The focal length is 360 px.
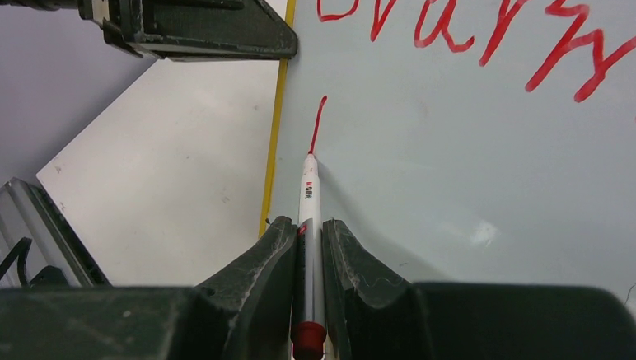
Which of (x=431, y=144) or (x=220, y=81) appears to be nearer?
(x=431, y=144)

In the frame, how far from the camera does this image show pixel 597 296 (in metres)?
0.03

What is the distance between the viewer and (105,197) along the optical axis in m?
0.42

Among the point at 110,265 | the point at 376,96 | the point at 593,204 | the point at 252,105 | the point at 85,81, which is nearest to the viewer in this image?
the point at 593,204

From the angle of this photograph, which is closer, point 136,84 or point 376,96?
point 376,96

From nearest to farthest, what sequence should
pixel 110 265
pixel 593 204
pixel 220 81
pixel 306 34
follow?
1. pixel 593 204
2. pixel 306 34
3. pixel 110 265
4. pixel 220 81

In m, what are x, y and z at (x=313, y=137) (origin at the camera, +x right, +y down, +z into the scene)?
(-0.003, -0.025, 0.211)

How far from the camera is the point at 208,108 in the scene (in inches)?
17.51

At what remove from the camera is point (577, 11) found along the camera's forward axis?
11.7 centimetres

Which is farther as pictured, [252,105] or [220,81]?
[220,81]

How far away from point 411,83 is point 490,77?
34 mm

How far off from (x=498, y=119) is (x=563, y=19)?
0.04m

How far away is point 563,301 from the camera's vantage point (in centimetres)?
3.2

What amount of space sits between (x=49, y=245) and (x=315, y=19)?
41.5 centimetres

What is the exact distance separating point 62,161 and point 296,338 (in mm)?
520

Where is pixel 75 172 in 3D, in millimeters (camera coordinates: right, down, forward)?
(-315, -10, 460)

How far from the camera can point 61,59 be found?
18.27 inches

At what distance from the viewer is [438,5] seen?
14.6 centimetres

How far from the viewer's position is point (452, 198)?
16.0 centimetres

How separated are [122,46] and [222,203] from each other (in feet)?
0.67

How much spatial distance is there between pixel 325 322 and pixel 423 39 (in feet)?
0.40

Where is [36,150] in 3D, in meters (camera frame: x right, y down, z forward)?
(-0.392, -0.041, 0.491)

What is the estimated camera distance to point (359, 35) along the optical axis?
0.17 m
